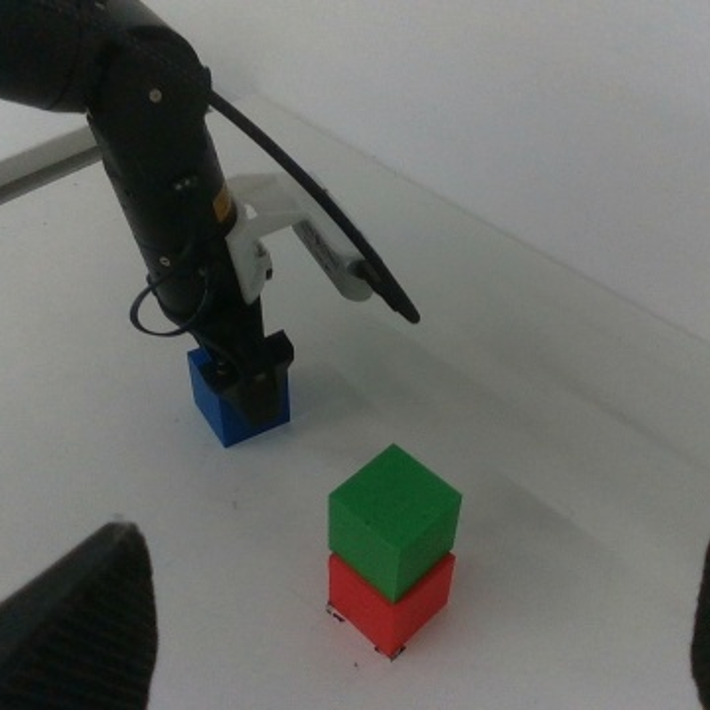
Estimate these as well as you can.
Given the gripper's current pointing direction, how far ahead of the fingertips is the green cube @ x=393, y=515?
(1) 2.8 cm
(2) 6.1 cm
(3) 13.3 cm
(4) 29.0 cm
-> 4
